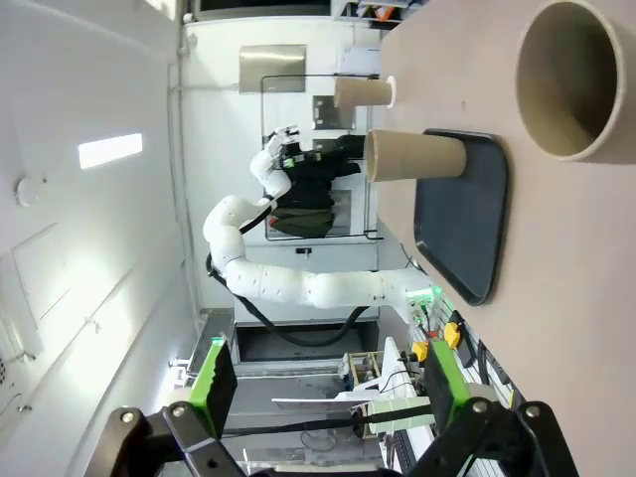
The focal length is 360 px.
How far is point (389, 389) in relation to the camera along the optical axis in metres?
1.32

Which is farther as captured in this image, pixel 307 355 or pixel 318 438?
pixel 307 355

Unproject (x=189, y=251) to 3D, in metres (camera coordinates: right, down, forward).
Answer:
(-1.695, 0.016, 4.419)

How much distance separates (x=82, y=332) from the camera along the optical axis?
76.89 inches

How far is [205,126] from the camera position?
3.94m

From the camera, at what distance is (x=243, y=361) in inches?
215.37

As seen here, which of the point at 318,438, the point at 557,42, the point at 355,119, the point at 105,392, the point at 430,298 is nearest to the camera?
the point at 557,42

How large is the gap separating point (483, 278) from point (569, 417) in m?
0.26

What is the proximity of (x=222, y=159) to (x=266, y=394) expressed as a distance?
9.118ft

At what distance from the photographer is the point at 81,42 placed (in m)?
1.70

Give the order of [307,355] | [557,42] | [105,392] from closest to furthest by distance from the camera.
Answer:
[557,42] → [105,392] → [307,355]

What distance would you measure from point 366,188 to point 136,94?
109.85 inches

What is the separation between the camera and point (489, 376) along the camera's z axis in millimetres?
740

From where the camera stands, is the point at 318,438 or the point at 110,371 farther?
the point at 318,438

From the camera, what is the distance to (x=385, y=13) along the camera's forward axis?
2754mm

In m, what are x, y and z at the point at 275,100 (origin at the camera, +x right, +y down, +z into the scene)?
(-0.531, -1.742, 3.927)

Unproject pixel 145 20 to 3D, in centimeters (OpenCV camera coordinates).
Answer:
(-157.4, -206.1, 248.6)

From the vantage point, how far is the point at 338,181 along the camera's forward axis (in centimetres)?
425.8

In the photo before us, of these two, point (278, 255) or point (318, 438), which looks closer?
point (318, 438)

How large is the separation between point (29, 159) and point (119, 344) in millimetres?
1603

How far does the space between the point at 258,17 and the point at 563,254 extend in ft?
13.82

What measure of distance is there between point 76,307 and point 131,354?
1.03 m

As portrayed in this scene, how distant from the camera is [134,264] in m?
2.86
